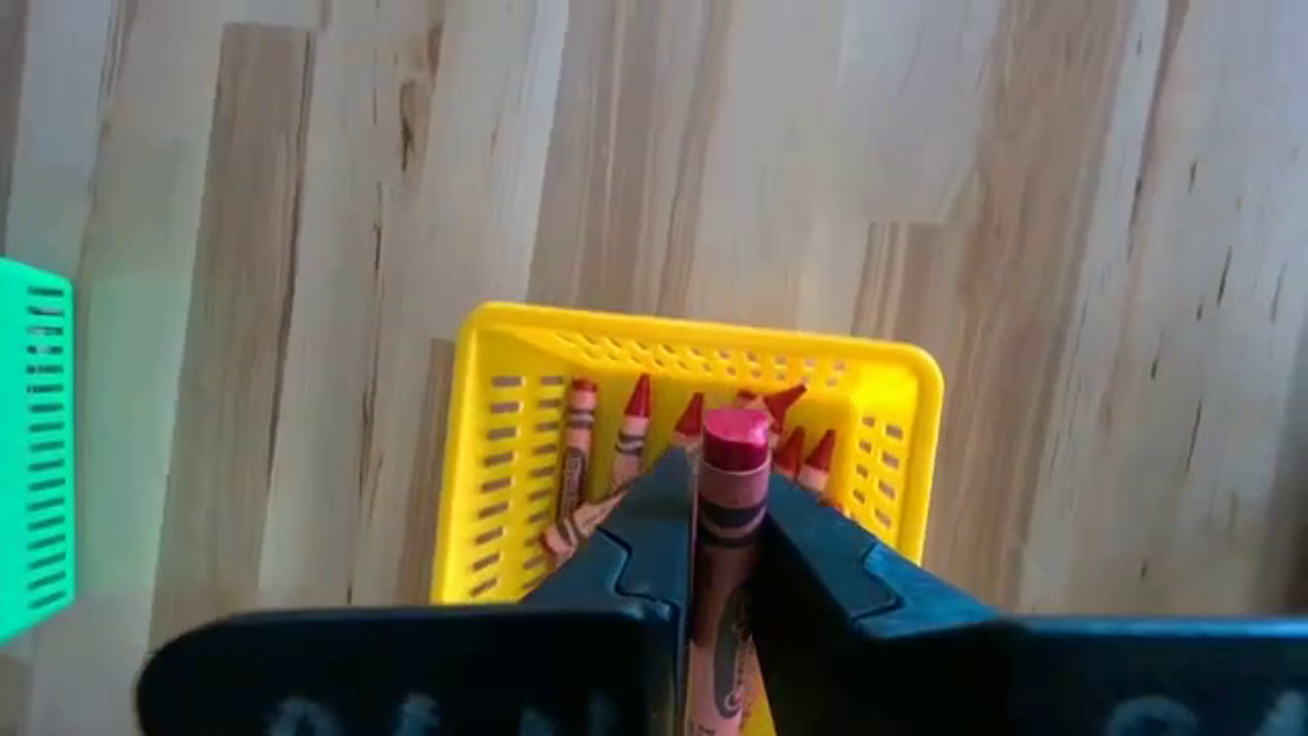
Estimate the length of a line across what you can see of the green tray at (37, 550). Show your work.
Physical span ≈ 12.7 cm
Edge pixels: (37, 270), (37, 622)
Span in the image = 622 - 270 = 352 px
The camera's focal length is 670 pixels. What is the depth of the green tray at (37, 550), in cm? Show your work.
Depth = focal length · physical span / span in the image = 670 · 12.7 / 352 = 24.2 cm
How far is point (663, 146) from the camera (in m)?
0.211
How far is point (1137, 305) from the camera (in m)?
0.187
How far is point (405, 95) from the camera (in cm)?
22.7
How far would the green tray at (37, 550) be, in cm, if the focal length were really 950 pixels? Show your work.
Depth = focal length · physical span / span in the image = 950 · 12.7 / 352 = 34.3 cm
